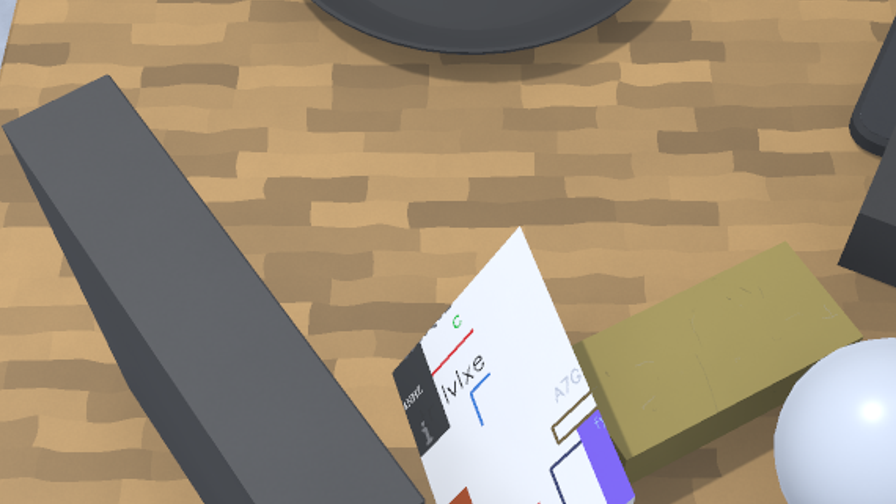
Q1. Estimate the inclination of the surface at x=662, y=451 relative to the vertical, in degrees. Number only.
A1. 0

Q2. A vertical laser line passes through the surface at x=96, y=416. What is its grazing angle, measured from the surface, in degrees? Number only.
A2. 90

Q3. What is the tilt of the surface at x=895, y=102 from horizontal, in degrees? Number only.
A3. 0

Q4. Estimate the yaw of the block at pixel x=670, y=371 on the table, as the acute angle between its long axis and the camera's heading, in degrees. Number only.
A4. 64

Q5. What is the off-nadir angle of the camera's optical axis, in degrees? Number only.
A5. 34

